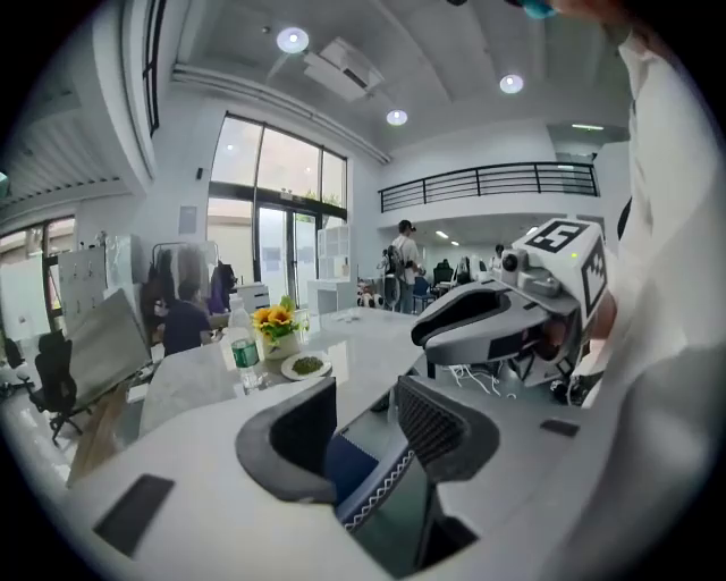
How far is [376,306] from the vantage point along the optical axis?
3.901 m

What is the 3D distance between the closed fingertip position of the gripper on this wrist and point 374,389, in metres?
0.350

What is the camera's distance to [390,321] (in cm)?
93.3

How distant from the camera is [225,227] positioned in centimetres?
264.7

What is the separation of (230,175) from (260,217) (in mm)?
1088

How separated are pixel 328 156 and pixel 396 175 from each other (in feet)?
7.666

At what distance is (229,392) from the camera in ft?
1.104

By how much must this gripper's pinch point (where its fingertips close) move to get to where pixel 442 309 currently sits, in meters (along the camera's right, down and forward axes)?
(0.069, -0.035, 0.054)

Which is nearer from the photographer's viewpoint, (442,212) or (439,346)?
(439,346)

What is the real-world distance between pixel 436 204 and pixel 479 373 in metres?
4.531

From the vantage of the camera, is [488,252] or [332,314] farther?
[488,252]

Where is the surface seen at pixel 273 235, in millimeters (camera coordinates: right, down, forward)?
(-2087, -1260, 3468)

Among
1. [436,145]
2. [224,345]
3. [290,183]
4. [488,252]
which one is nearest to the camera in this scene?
[224,345]

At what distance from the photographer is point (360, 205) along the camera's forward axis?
5.035 metres

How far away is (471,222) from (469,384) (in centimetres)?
465.4

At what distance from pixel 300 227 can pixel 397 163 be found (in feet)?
13.312

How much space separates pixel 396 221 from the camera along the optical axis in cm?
528.5

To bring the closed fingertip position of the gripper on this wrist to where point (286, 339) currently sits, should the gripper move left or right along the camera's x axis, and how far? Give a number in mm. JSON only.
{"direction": "left", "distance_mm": 281}

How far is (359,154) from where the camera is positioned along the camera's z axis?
15.633 feet

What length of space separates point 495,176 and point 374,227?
392.0 cm

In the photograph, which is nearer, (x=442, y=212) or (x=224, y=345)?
(x=224, y=345)

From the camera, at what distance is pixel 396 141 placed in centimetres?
485.9

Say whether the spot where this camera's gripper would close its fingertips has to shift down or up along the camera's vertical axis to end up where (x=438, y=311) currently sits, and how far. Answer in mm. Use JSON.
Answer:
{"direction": "up", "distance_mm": 33}

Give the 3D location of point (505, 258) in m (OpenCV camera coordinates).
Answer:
(0.143, -0.034, 0.147)

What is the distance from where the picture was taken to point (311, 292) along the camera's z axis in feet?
12.393

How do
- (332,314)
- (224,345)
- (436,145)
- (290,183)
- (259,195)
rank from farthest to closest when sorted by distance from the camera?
(436,145)
(290,183)
(259,195)
(332,314)
(224,345)

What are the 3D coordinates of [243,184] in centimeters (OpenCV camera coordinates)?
(-254.2, -220.8, 272.5)
